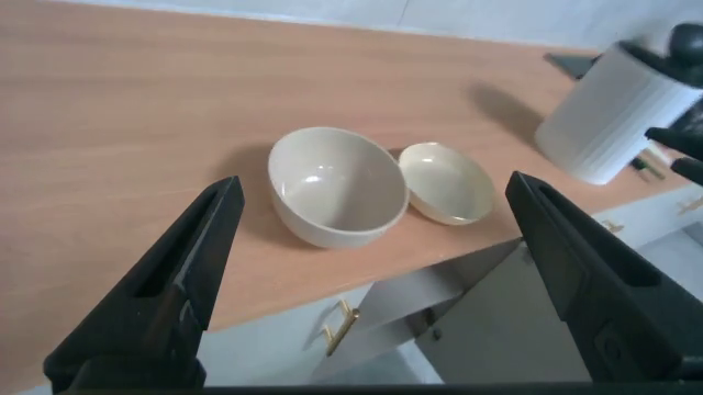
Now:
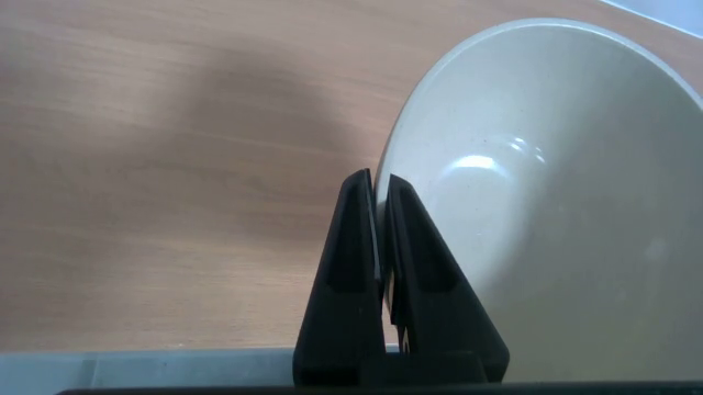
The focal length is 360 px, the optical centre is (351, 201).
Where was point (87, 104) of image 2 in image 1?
[110, 192]
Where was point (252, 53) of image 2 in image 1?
[201, 132]
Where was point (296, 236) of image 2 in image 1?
[276, 231]
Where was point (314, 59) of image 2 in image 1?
[244, 125]
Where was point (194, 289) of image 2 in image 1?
[226, 275]
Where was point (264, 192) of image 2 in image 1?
[245, 212]
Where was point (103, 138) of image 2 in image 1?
[130, 209]
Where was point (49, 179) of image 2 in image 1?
[108, 240]
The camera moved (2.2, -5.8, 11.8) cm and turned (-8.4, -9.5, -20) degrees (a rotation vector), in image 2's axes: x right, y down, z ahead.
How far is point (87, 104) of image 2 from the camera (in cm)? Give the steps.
In image 1: (110, 192)
Lens distortion: small
Without the rotation = (110, 192) rotated by (8.4, 9.5, 20) degrees = (207, 75)
Disparity in x = 207 - 87 = 120 px
Pixels from centre = 207 - 351 = -144 px
Depth = (focal length * move right - pixels from centre * move ahead) / disparity = (360 * 2.2 - (-144) * 11.8) / 120 = (792 - (-1699.2)) / 120 = 2491.2 / 120 = 20.8 cm
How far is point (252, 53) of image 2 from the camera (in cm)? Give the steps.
In image 1: (201, 132)
Lens distortion: small
Without the rotation = (201, 132) rotated by (8.4, 9.5, 20) degrees = (302, 43)
Disparity in x = 302 - 252 = 50 px
Pixels from centre = 302 - 351 = -49 px
Depth = (focal length * move right - pixels from centre * move ahead) / disparity = (360 * 2.2 - (-49) * 11.8) / 50 = (792 - (-578.2)) / 50 = 1370.2 / 50 = 27.4 cm
